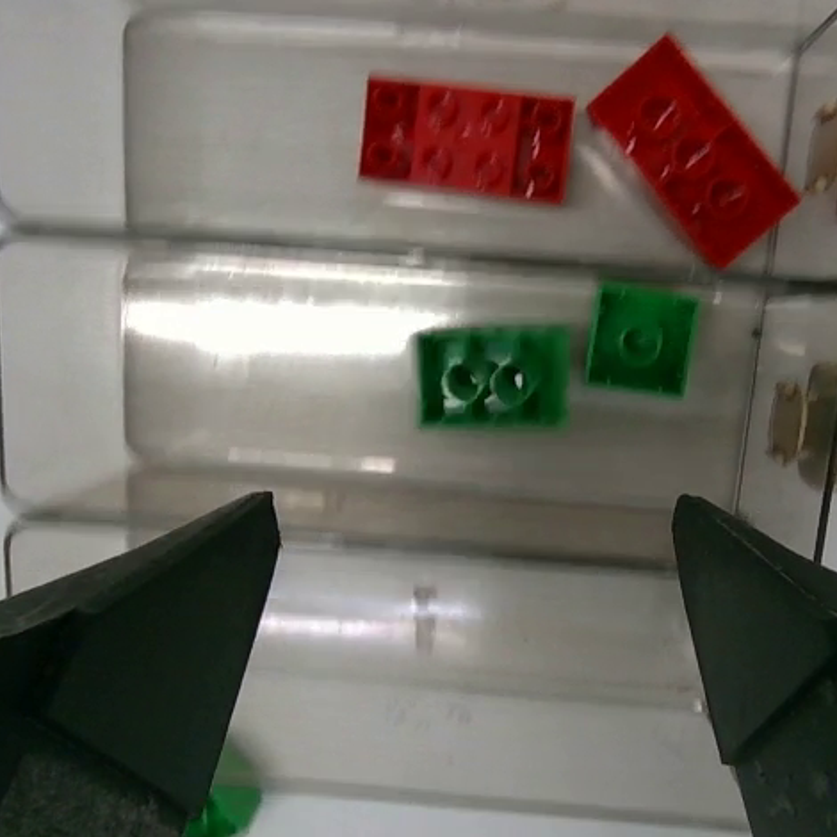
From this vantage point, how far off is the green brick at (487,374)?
21.8 cm
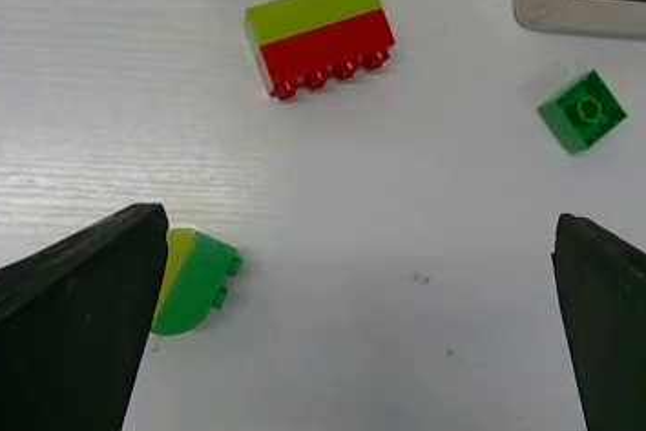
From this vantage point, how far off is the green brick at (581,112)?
38.8 cm
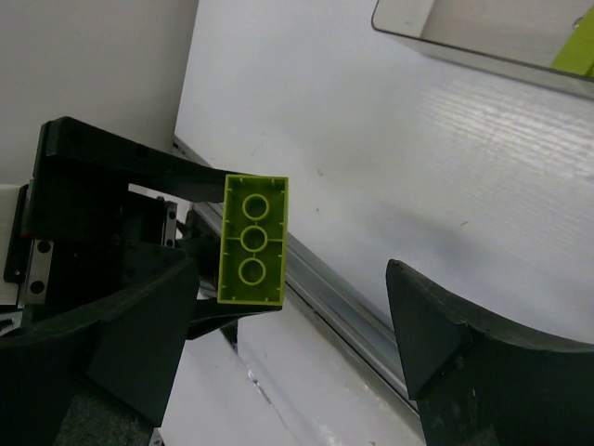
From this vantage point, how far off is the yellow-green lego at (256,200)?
18.4 cm
